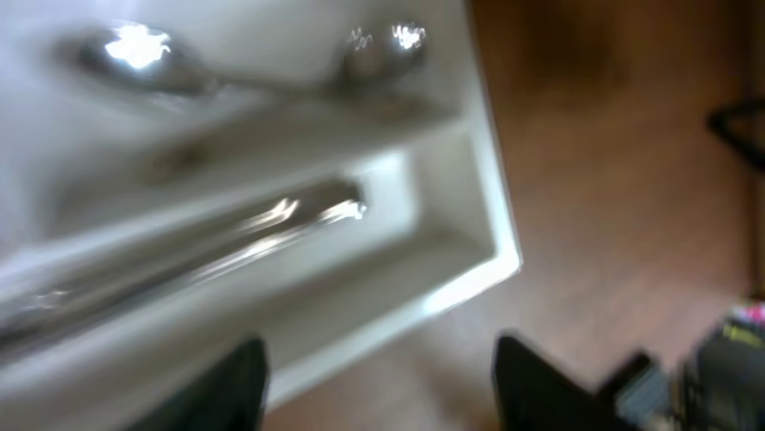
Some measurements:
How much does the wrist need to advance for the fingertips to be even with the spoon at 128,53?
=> About 13.9 centimeters
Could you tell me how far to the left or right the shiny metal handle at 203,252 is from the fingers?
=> Left by 10.7 centimeters
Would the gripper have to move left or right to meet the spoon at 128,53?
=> Left
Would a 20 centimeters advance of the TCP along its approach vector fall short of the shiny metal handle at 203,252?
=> No
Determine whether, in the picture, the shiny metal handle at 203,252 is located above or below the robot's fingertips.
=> Above
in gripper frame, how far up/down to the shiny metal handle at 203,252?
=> Down by 4.9 centimeters
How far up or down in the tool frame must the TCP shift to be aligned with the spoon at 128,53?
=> Up by 6.1 centimeters
